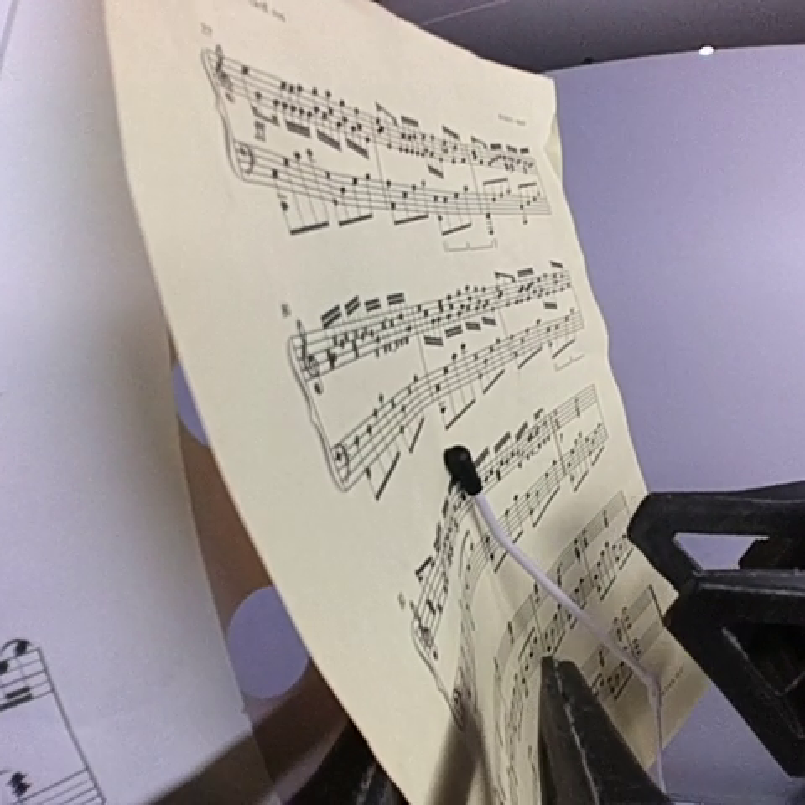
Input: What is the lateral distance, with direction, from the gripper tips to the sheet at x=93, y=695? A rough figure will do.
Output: left by 0.05m
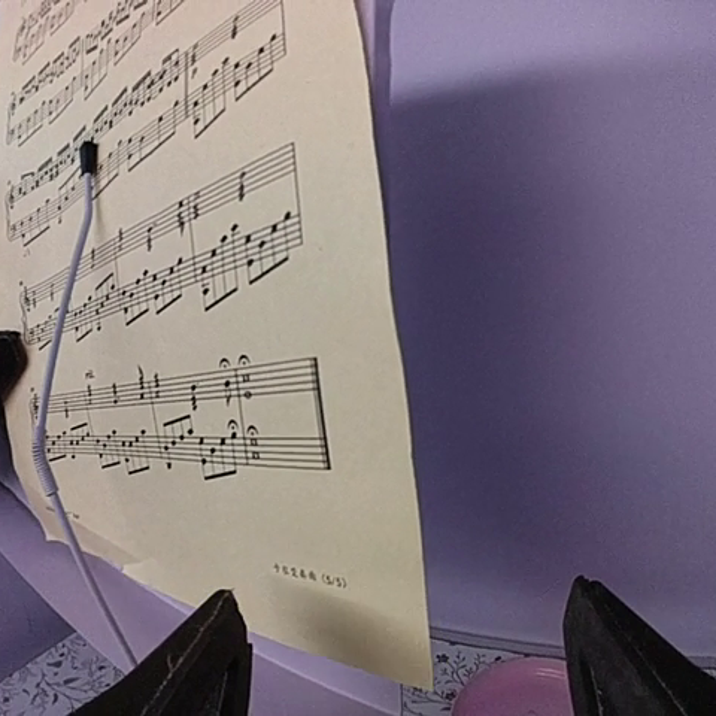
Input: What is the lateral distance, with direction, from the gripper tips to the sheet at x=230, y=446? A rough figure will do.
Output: left by 0.04m
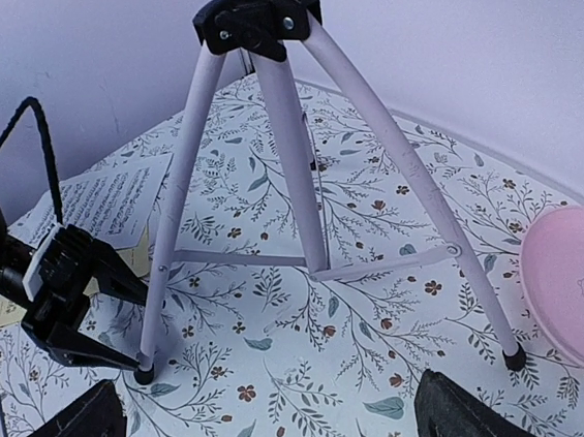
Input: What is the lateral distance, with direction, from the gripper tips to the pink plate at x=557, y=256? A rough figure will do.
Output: right by 0.31m
